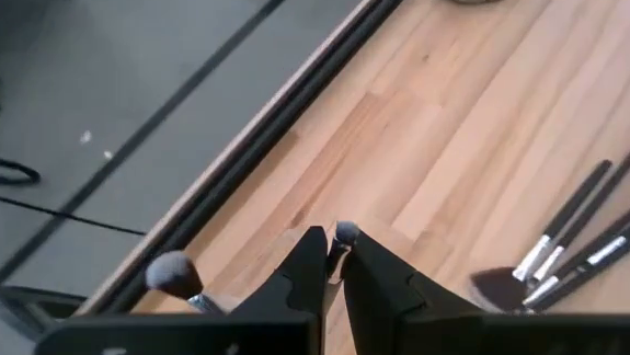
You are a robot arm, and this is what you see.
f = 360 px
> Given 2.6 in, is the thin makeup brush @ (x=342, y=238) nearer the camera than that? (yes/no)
no
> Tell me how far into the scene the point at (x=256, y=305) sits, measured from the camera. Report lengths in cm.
The depth is 6.1 cm.
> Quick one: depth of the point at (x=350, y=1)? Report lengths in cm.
That's 166.2 cm.
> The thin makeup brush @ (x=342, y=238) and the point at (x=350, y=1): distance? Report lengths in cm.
My estimate is 177.8 cm.
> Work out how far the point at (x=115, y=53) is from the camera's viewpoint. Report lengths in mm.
It's roughly 1763 mm from the lens.
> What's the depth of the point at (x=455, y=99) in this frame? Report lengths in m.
Approximately 0.333 m.
